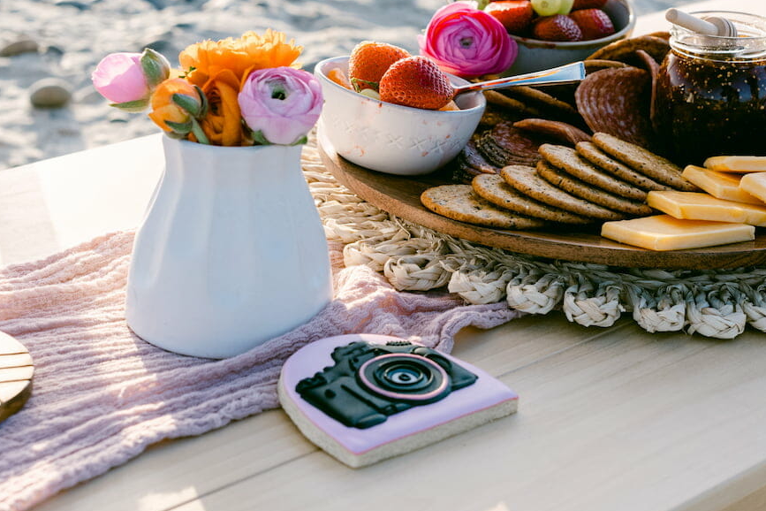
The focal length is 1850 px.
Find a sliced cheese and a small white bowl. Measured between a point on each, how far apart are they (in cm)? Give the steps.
Sliced cheese: pixel (674, 232), depth: about 95.9 cm
Small white bowl: pixel (393, 126), depth: about 101.7 cm
Offset in the image plane: about 15.9 cm
Depth offset = 101.7 - 95.9 = 5.8 cm
Distance = sqrt(offset in the image plane^2 + depth offset^2) = sqrt(15.9^2 + 5.8^2) = 16.9 cm
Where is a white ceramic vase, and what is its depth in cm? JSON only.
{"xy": [225, 251], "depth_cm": 89.2}
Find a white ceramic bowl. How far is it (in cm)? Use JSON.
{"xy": [551, 49], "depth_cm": 112.8}
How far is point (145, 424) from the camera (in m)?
0.864
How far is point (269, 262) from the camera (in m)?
0.903
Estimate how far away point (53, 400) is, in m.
0.880
